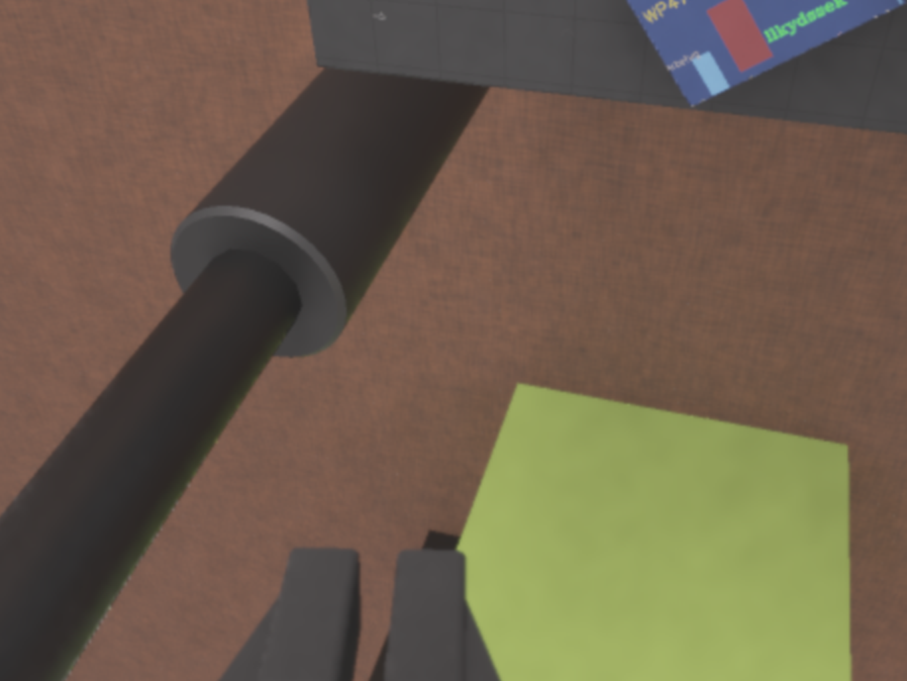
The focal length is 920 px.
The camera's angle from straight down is 46°.
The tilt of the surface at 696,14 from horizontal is 0°.
